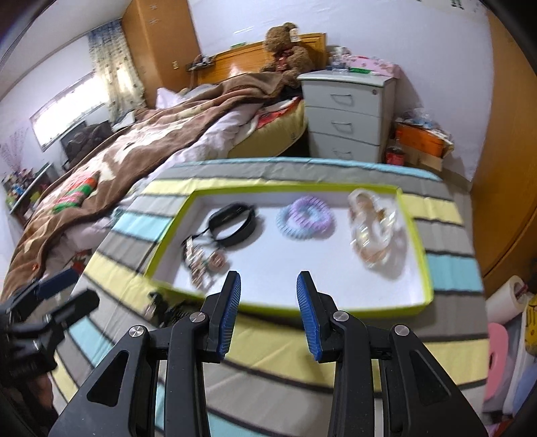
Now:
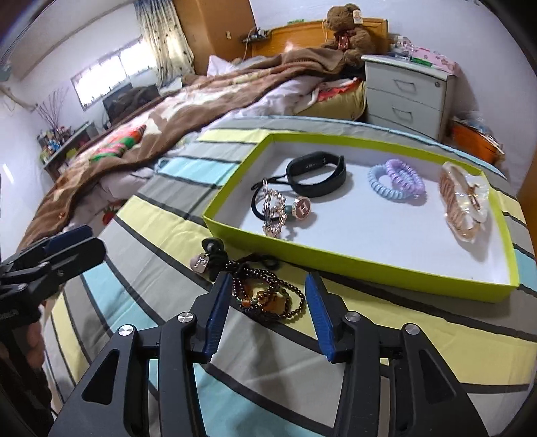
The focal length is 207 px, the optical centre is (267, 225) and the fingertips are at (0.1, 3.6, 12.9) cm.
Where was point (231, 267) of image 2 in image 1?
[168, 315]
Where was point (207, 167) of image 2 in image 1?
[149, 223]
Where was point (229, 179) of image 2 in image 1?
[164, 236]
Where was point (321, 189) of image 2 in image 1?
[234, 239]
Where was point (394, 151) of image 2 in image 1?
[303, 189]
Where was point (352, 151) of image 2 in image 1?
[266, 195]
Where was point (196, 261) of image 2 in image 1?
[146, 309]
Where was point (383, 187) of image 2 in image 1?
[288, 228]
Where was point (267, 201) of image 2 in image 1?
[191, 256]
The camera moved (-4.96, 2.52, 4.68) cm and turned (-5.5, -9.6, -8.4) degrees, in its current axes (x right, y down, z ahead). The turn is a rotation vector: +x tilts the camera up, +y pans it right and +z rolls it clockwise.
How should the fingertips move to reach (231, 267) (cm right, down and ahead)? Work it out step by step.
Same point in image 1: (168, 315)
Lens distortion: too large to triangulate
Estimated depth: about 15.5 cm
Right of the camera = (x - centre x) * depth / focal length = (231 - 267) * 15.5 / 207 = -2.7 cm
Down from the camera = (y - centre y) * depth / focal length = (267 - 225) * 15.5 / 207 = 3.1 cm
From the fingertips = (right, down, depth) - fingertips = (-2.7, 3.1, 15.5) - (0.1, 3.6, 12.9) = (-2.8, -0.5, 2.6) cm
Between the fingers? no
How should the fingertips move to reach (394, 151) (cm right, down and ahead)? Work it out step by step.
Same point in image 1: (303, 189)
Lens distortion: too large to triangulate
Estimated depth: about 18.7 cm
Right of the camera: about 14.1 cm
Down from the camera: about -8.2 cm
From the fingertips = (right, down, depth) - fingertips = (14.1, -8.2, 18.7) - (0.1, 3.6, 12.9) = (14.0, -11.8, 5.8) cm
Between the fingers? no
